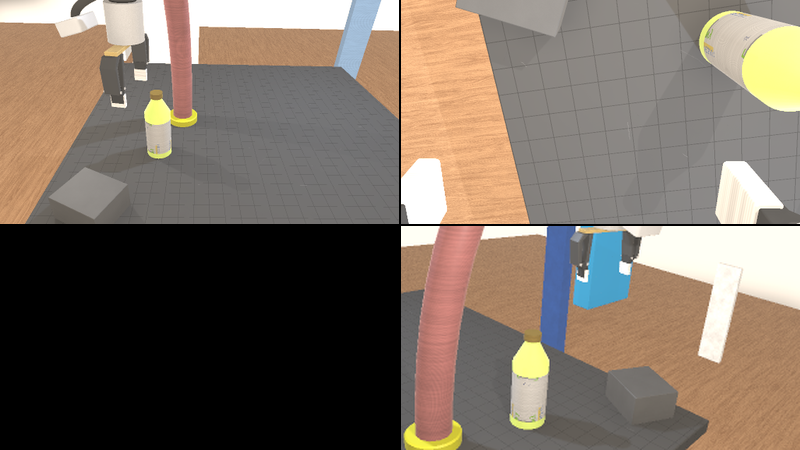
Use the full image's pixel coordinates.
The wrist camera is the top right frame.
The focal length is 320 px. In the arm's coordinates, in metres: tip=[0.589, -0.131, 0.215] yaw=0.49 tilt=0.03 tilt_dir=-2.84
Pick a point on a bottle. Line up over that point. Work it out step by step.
Bottle: pixel (756, 55)
Where the gripper would land: (586, 42)
Error right in the picture ~ 0.128 m
Error up in the picture ~ 0.015 m, after correcting for the viewing angle (in raw pixels, the point is below the landing spot)
Picture right, in the arm's axes = (cos(yaw), sin(yaw)) = (cos(0.49), sin(0.49)) = (0.882, 0.471)
Picture up, in the arm's axes = (-sin(yaw), cos(yaw)) = (-0.471, 0.882)
Move = error right * picture right + error up * picture up = 0.128 * (0.882, 0.471) + 0.015 * (-0.471, 0.882) = (0.106, 0.074) m
New position = tip + move = (0.589, -0.131) + (0.106, 0.074) = (0.695, -0.057) m
Distance to move = sqrt(0.106**2 + 0.074**2) = 0.129 m
Lined up already (within 0.02 m)? 0.129 >= 0.02, so no
